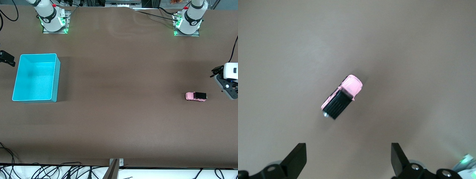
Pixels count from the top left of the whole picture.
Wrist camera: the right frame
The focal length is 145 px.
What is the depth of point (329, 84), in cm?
39.2
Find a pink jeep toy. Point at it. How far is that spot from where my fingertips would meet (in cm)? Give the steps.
Where the fingertips would meet: pixel (348, 145), depth ~ 16.4 cm
Pink jeep toy: pixel (344, 96), depth ~ 37.3 cm
Forward = object depth - fingertip depth = 37.3 - 16.4 = 20.9 cm
Right of the fingertips ~ -2.6 cm
Down from the fingertips ~ -4.9 cm
Total distance = sqrt(forward**2 + right**2 + down**2) = sqrt(20.9**2 + (-2.6)**2 + (-4.9)**2) = 21.6 cm
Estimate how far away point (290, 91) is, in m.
0.38
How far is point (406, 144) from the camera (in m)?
0.46
